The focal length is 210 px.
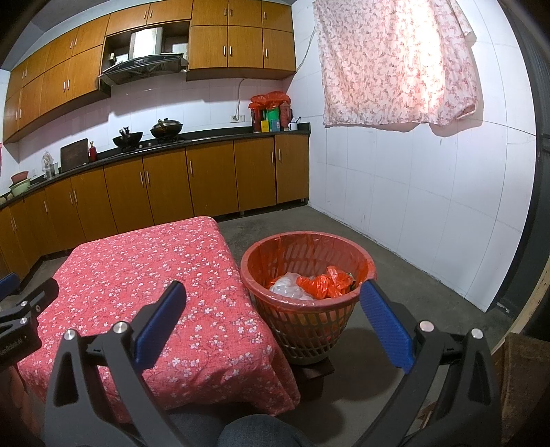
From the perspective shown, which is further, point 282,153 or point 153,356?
point 282,153

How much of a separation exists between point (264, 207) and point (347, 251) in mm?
1674

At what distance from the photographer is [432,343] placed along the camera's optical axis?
53mm

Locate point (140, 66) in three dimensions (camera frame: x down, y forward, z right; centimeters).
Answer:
(-142.2, 121.5, -120.7)

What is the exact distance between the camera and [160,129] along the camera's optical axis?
1.545 meters

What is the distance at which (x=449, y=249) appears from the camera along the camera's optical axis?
2.845 feet

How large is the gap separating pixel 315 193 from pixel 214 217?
1009mm

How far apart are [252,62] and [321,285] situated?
211.2 cm

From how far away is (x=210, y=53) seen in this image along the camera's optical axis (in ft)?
4.715

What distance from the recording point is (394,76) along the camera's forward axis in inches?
34.80

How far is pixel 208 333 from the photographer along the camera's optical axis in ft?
0.862

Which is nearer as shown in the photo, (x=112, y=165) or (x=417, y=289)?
(x=417, y=289)

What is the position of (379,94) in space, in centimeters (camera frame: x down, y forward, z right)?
(-83.3, 104.6, 67.7)

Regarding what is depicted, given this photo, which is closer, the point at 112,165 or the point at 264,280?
the point at 264,280

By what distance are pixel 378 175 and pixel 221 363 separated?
141.3 cm

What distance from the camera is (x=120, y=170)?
136.8 cm

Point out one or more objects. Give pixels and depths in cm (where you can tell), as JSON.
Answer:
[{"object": "red liner", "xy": [275, 254], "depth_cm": 54.1}, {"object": "clear crinkled plastic wrapper", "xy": [290, 287]}, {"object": "crumpled orange plastic bag", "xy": [326, 283], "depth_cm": 43.9}]

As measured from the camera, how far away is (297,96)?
6.356 ft
